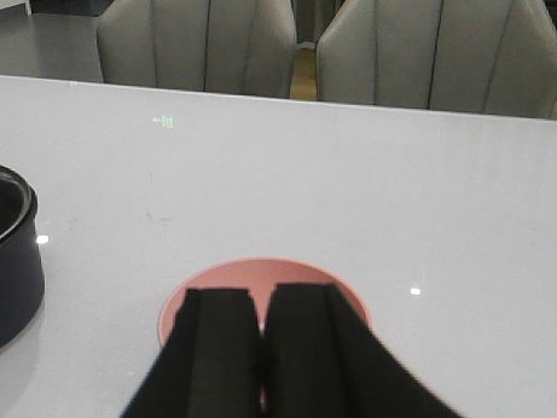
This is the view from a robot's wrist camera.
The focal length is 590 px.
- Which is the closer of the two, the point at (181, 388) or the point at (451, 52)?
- the point at (181, 388)
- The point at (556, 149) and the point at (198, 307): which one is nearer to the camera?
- the point at (198, 307)
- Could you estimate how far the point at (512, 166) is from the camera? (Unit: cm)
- ~72.8 centimeters
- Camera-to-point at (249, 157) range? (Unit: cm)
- ~75.1 centimeters
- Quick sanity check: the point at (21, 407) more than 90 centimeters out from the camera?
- no
